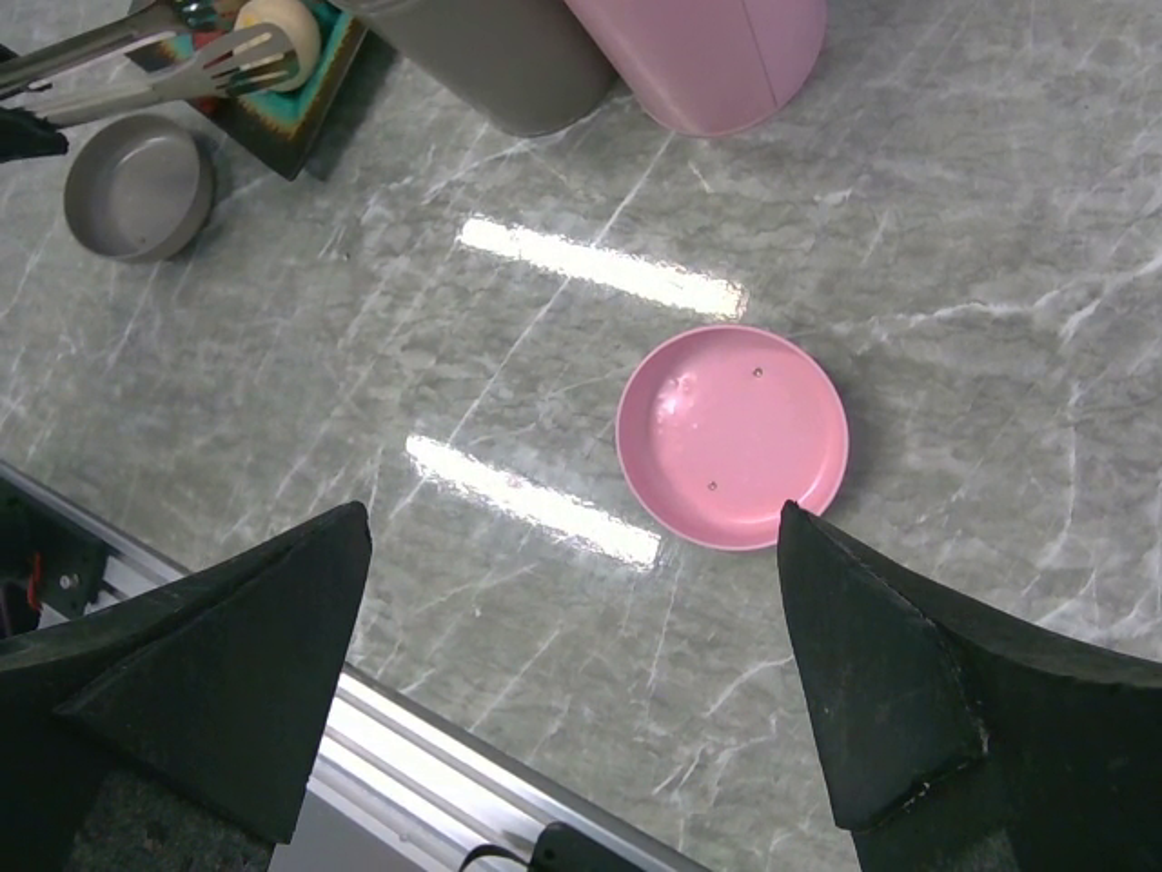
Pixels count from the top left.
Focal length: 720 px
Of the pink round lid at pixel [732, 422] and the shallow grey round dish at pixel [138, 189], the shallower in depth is the pink round lid.
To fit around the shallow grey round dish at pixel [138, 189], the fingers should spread 4.3 inches.
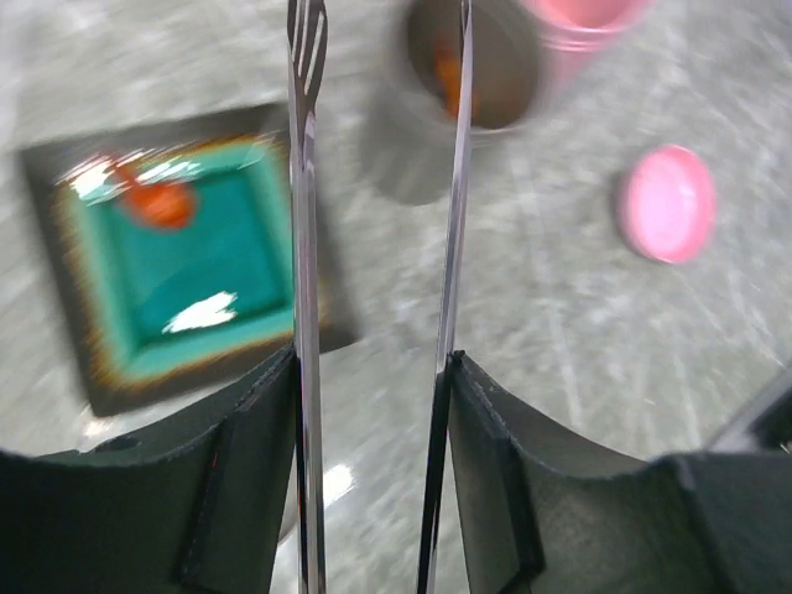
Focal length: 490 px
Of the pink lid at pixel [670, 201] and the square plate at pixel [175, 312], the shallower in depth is the square plate.
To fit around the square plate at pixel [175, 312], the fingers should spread 6.8 inches.
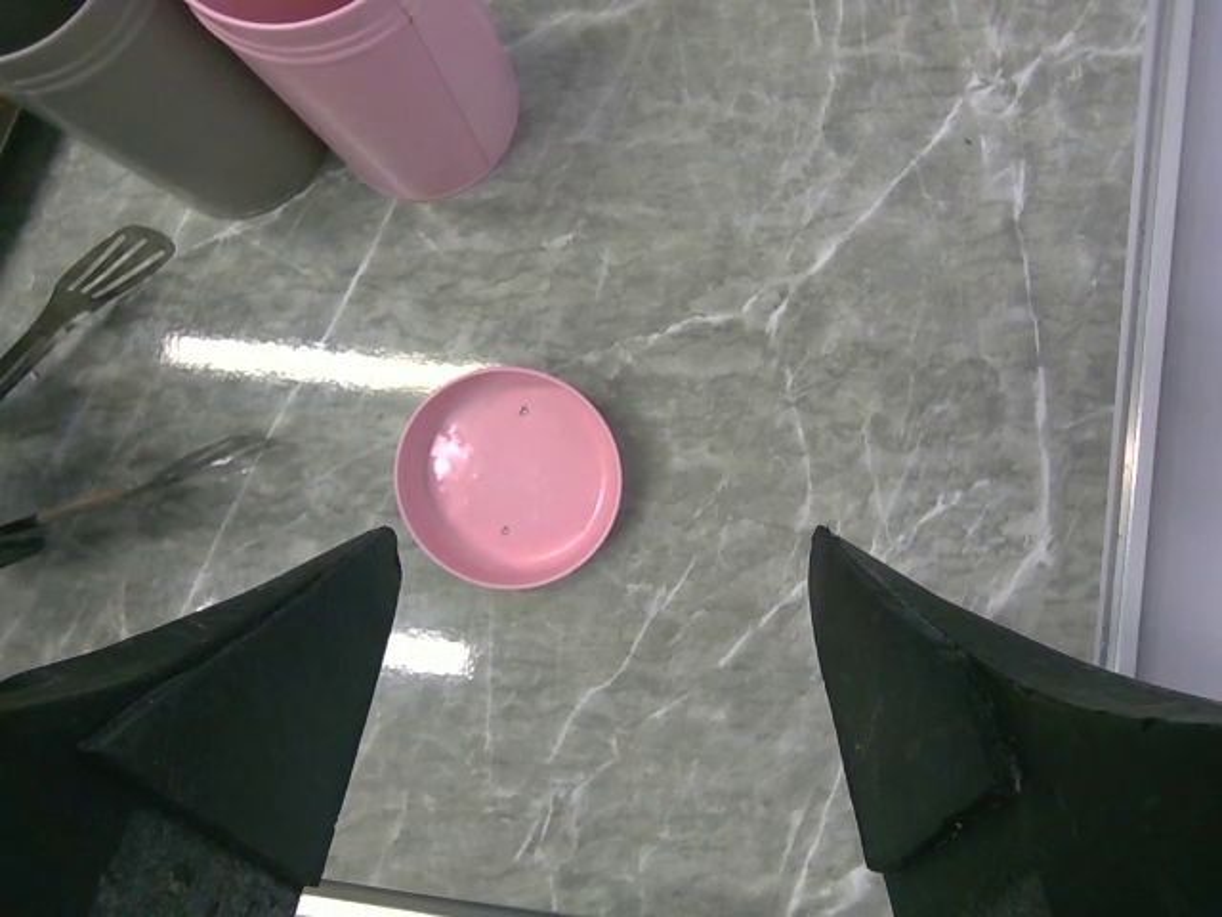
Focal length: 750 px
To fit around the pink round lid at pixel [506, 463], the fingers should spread 4.4 inches.
